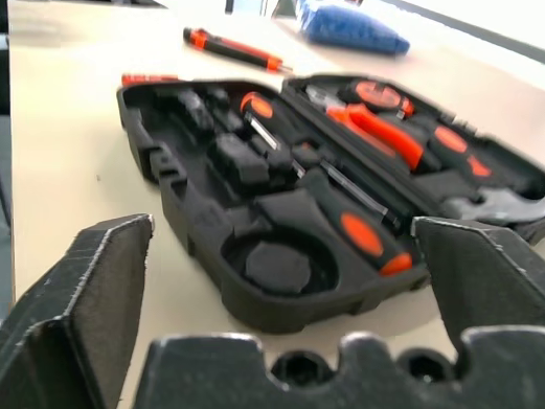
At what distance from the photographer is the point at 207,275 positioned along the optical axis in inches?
8.27

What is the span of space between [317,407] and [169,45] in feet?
1.79

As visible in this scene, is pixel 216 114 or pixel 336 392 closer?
pixel 336 392

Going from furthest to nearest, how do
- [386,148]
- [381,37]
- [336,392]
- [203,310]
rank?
[381,37] > [386,148] > [203,310] > [336,392]

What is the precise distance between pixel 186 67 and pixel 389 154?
10.45 inches

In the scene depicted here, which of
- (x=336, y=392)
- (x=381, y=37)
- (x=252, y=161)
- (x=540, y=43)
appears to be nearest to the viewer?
(x=336, y=392)

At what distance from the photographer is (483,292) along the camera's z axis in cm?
7.7

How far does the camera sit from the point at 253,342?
0.05 metres

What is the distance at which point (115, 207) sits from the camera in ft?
0.79

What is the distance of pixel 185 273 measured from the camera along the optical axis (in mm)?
209

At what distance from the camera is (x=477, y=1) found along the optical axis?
890 millimetres

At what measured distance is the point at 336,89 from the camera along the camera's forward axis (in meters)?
0.42

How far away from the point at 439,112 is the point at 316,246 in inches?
9.61

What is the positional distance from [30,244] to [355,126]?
258mm

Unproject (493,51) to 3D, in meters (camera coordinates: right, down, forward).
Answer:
(0.455, -0.316, 0.876)

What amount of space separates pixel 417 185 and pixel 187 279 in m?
0.17

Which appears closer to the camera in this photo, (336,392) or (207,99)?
(336,392)

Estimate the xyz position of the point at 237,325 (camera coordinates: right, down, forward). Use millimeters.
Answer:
(-16, 55, 187)

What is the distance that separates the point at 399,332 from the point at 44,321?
6.98 inches

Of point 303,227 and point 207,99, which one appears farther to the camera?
point 207,99

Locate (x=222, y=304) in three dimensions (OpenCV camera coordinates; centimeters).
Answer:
(-2.4, 4.8, 19.6)

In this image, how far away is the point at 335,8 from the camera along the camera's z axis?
0.64 m

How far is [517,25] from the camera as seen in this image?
840 mm
